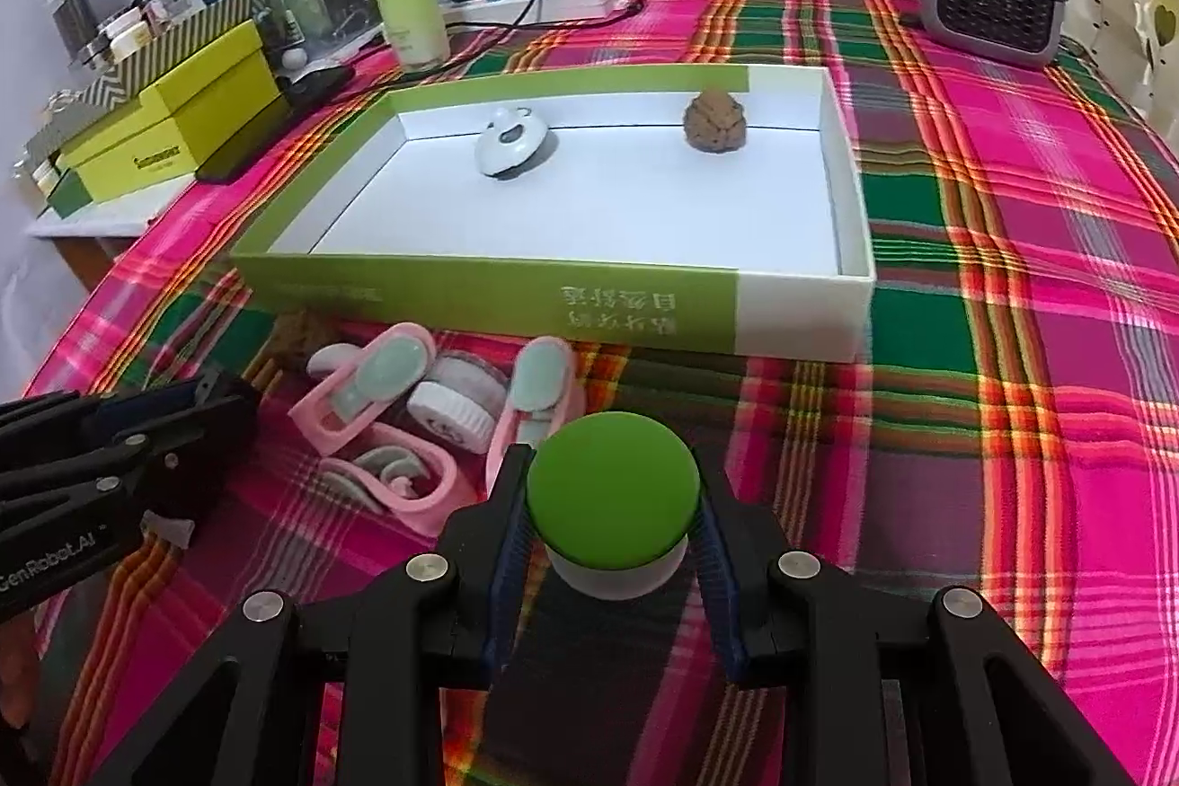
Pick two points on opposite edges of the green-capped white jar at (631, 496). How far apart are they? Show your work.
True size ≈ 3.3 cm
Endpoints: (541, 541), (696, 465)
Apparent size = √((696 - 541)² + (541 - 465)²) = 173 px
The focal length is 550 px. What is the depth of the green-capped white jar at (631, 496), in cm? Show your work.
Depth = focal length · true size / apparent size = 550 · 3.3 / 173 = 10.5 cm
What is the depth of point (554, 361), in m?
0.151
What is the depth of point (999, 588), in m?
0.102
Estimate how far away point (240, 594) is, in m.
0.132
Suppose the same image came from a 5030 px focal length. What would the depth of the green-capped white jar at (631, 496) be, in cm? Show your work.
Depth = focal length · true size / apparent size = 5030 · 3.3 / 173 = 95.9 cm
